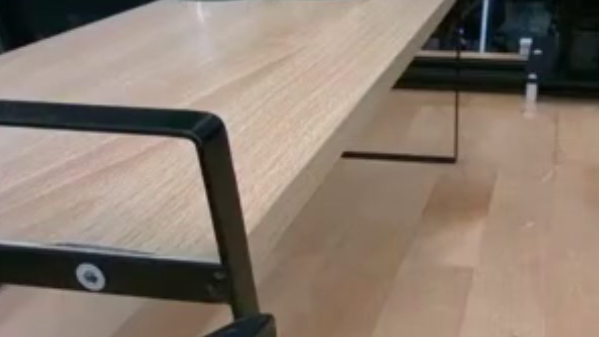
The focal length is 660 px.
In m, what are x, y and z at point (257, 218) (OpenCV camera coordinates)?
(-0.010, 0.014, 0.177)

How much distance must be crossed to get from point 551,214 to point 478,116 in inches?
9.10

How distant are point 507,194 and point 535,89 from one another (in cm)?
25.0

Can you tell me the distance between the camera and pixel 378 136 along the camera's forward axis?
0.64 m

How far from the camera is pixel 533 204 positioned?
480 mm

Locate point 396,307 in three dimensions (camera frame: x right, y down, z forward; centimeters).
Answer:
(5.8, 8.3, 38.0)

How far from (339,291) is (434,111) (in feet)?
1.11

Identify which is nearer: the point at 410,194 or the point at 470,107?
the point at 410,194

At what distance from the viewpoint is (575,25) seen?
2.171 feet

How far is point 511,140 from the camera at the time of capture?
0.60 meters

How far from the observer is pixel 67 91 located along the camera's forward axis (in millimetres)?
308

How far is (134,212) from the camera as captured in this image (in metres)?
0.17

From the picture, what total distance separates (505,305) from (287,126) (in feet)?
0.66

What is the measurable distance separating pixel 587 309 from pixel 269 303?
19.1cm

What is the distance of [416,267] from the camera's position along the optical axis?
41.7 centimetres

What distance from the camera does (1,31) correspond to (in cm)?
259.6

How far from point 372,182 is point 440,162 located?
0.07 m

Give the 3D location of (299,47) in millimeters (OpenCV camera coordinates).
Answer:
(2, -63, 359)

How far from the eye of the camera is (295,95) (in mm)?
277
